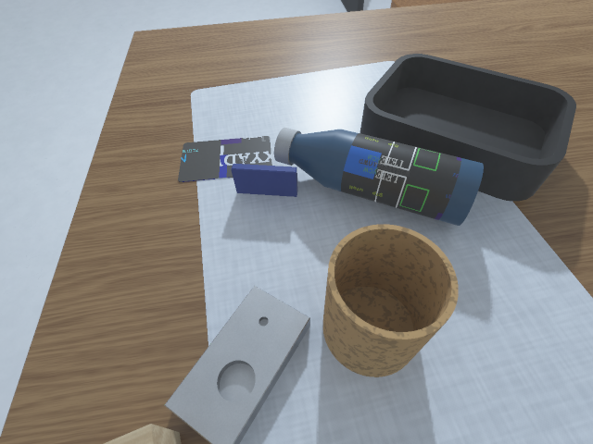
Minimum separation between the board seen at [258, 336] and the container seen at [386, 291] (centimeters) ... 0.8
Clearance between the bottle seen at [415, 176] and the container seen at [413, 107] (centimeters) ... 1.1
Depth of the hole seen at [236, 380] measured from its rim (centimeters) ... 0.7
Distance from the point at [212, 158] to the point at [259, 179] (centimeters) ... 7.1
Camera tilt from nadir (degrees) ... 37
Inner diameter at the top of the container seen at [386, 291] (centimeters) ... 5.5
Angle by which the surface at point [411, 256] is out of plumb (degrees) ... 0
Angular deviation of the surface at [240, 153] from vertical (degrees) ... 90
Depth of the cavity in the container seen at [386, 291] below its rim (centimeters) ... 6.8
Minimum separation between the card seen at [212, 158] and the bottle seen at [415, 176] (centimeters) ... 1.2
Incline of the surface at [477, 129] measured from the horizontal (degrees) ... 0
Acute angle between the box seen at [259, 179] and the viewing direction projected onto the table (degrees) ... 82
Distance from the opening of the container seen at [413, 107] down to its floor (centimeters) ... 3.4
